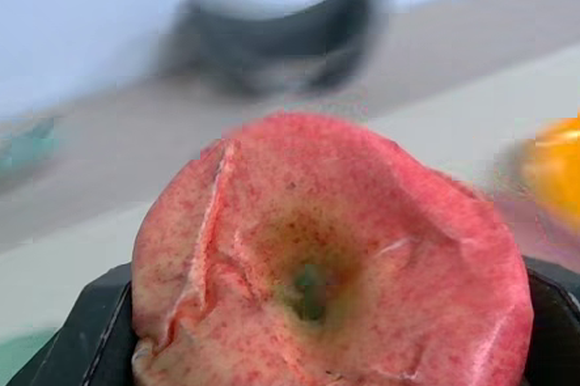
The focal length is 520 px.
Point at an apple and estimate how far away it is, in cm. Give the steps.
Position in the image: (331, 326)
Edge pixels: (134, 325), (530, 325)
Size in pixels = 530 - 134 = 396 px
True size ~ 5.2 cm
Depth = focal length * true size / size in pixels = 520 * 5.2 / 396 = 6.8 cm
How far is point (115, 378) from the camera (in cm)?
6.4
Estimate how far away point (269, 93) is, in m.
0.476
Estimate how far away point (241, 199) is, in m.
0.076
